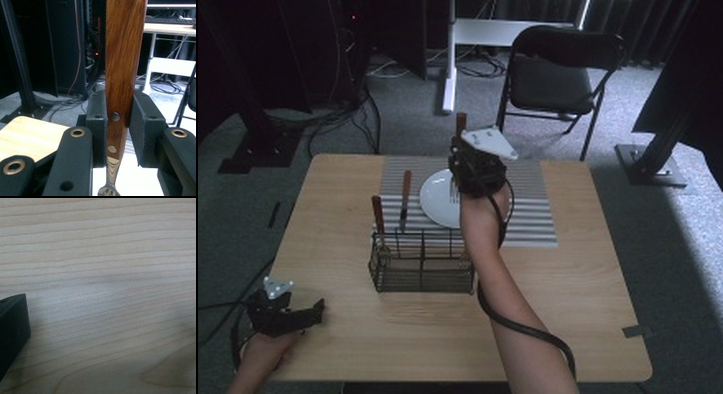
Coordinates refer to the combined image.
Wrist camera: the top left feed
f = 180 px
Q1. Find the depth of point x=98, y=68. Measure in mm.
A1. 2049 mm

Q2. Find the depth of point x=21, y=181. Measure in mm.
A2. 51 mm

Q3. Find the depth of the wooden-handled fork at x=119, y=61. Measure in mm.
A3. 81 mm

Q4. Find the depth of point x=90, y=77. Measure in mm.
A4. 1978 mm

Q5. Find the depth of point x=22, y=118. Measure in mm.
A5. 615 mm

